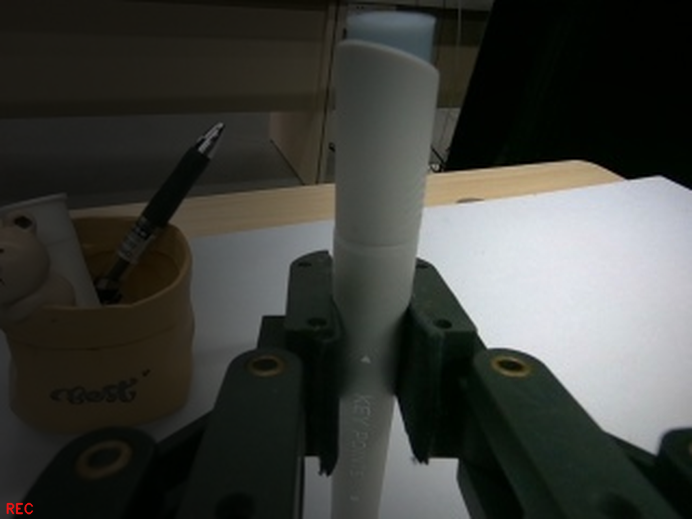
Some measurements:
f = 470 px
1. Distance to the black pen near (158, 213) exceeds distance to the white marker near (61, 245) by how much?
2.7 centimeters behind.
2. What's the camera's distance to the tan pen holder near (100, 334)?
Looks like 16.9 centimeters.
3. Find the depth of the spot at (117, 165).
182.1 centimeters from the camera.
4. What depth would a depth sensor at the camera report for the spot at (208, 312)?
That's 28.1 centimeters.
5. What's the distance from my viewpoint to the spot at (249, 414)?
Roughly 6.0 centimeters from the viewpoint.
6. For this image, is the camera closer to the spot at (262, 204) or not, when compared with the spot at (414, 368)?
No.
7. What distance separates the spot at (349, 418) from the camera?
Looks like 9.6 centimeters.
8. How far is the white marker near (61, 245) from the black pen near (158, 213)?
That's roughly 4.2 centimeters.
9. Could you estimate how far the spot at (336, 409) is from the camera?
Roughly 8.1 centimeters from the viewpoint.
